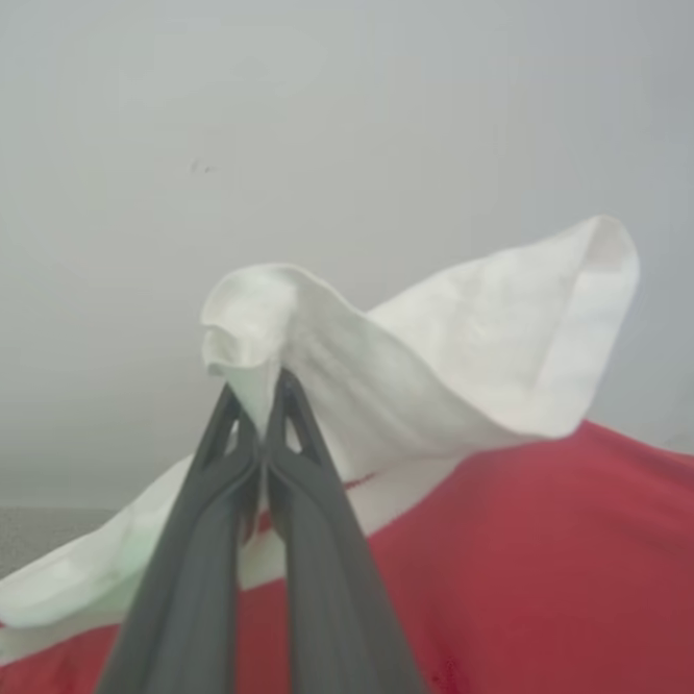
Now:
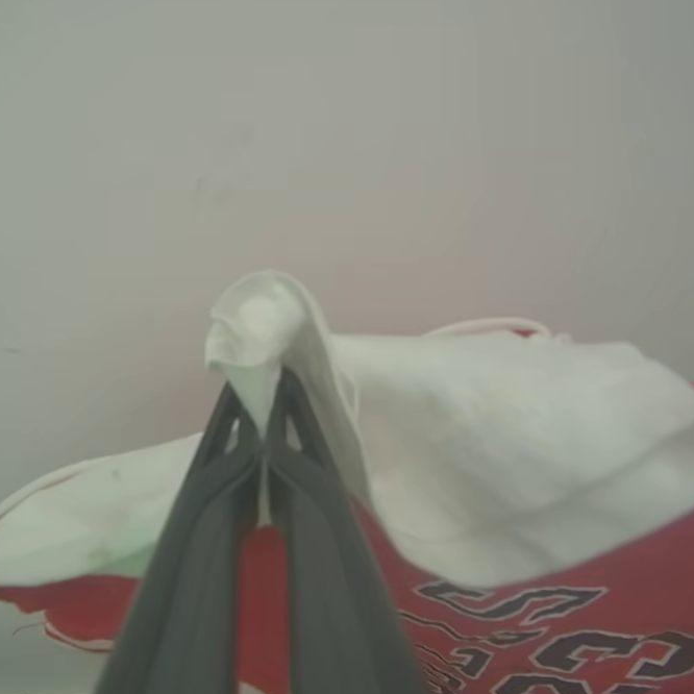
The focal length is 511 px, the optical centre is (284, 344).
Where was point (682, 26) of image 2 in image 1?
[488, 78]
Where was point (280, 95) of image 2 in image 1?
[254, 92]
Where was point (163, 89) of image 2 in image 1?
[188, 80]
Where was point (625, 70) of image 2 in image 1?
[454, 100]
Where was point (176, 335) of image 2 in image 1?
[178, 231]
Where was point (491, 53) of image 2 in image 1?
[376, 82]
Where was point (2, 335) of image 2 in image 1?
[70, 218]
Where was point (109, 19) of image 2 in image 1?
[162, 38]
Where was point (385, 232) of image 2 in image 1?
[310, 181]
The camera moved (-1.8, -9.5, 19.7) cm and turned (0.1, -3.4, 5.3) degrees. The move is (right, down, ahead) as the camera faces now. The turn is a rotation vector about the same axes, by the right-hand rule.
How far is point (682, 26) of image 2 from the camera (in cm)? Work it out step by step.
Same point in image 1: (488, 78)
Lens distortion: too large to triangulate
Estimated depth ≈ 26.0 cm
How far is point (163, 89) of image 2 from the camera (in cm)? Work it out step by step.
Same point in image 1: (188, 80)
Lens distortion: small
Corrected for the turn = (188, 80) rotated by (-0.1, 3.4, -5.3) degrees = (196, 92)
Parallax in x = 196 - 163 = 33 px
Pixels from centre = 196 - 284 = -88 px
Depth = (focal length × move right - pixels from centre × move ahead) / parallax = (511 × (-1.8) - (-88) × 19.7) / 33 = (-919.8 - (-1733.6)) / 33 = 813.8 / 33 = 24.7 cm
